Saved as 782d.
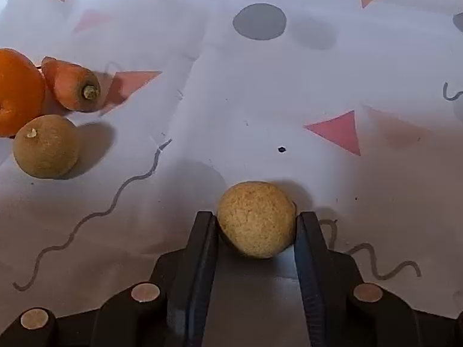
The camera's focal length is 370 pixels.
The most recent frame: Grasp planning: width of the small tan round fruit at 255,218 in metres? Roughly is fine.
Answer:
0.02 metres.
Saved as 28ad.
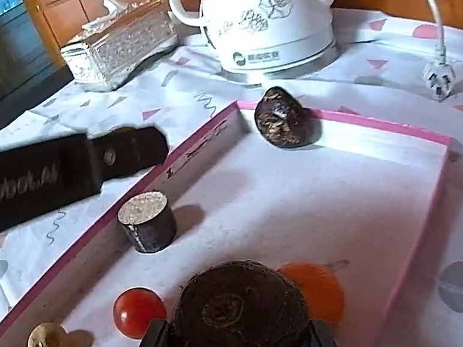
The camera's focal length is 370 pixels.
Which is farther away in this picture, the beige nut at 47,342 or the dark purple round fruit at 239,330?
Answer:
The beige nut.
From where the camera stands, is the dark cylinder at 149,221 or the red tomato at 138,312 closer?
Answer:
The red tomato.
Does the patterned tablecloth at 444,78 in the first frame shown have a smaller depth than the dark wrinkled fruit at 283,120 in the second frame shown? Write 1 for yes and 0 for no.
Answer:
1
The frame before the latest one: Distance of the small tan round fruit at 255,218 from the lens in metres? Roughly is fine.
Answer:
0.11 metres.
